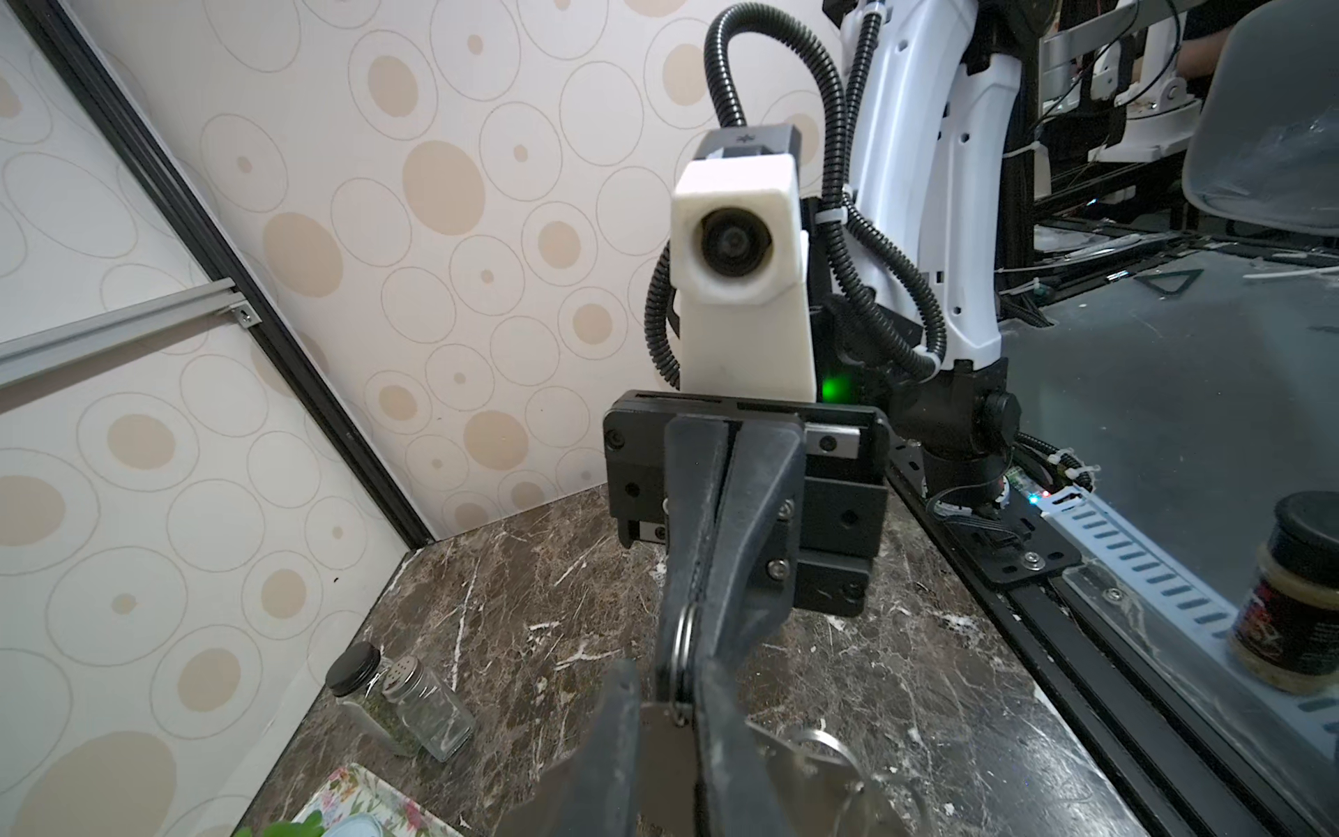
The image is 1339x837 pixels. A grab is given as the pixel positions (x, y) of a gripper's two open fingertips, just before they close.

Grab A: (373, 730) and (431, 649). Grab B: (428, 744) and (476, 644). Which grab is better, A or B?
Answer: A

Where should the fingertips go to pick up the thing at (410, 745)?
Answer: [[338, 736], [400, 641]]

